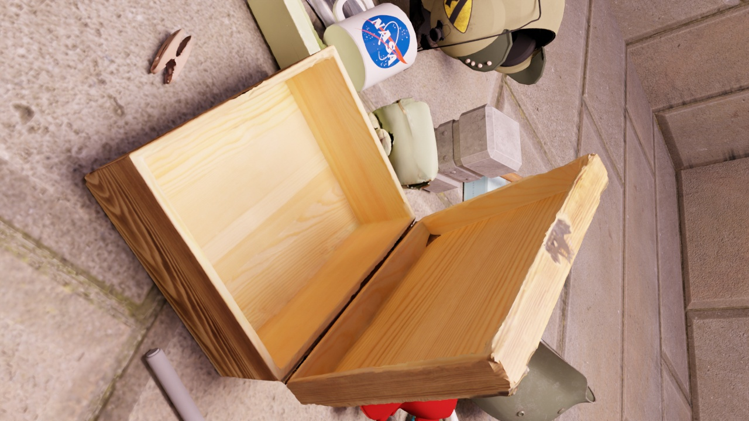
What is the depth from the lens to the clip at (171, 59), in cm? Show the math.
Edge pixels: (191, 35), (163, 82)
Real span across the view: about 5.3 cm
Span in the image = sqrt((191 - 163)^2 + (82 - 35)^2) = 55 px
Focal length: about 540 px
Depth = focal length * real span / span in the image = 540 * 5.3 / 55 = 52.0 cm
